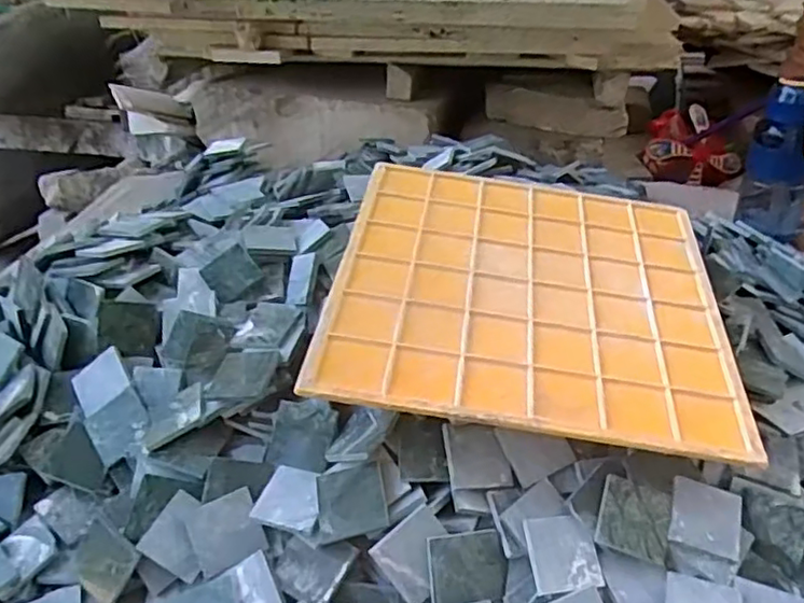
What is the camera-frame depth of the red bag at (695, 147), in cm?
128.4
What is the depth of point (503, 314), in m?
0.579
